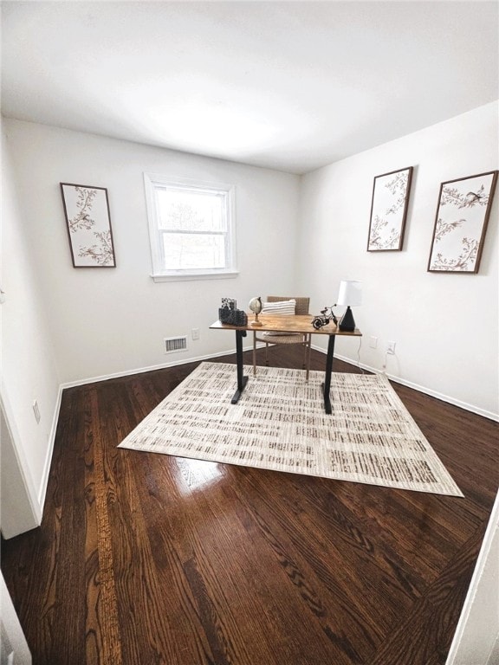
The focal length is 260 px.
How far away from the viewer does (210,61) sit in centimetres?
152

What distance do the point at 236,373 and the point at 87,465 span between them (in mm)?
1639

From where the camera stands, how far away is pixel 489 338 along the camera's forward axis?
215 cm

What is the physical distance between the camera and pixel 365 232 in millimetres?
2977

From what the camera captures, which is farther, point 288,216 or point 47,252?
point 288,216

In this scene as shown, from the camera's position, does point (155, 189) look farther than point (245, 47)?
Yes

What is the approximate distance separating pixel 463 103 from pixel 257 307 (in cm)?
219

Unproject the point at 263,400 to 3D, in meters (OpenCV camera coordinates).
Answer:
(0.13, 0.64, 2.45)

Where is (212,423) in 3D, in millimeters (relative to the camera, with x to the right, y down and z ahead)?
(-298, 740, 2115)

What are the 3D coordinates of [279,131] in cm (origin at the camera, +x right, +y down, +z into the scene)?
(27, -184, 239)

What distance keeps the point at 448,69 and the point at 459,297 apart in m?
1.60

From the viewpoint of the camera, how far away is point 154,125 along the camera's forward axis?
7.43 ft

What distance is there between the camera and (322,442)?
1.90 meters

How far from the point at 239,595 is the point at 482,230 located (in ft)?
9.34

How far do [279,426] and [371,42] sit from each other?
2425 millimetres

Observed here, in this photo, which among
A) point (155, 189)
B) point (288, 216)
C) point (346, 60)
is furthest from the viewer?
point (288, 216)

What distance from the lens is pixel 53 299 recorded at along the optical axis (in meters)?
2.54

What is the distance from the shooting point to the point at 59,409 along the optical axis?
7.79 ft

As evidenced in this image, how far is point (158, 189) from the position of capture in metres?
2.90

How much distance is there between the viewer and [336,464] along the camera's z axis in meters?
1.70

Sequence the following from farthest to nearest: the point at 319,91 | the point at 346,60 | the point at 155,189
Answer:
the point at 155,189, the point at 319,91, the point at 346,60

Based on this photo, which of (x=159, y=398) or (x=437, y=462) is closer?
(x=437, y=462)

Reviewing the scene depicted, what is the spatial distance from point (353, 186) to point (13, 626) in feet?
12.9
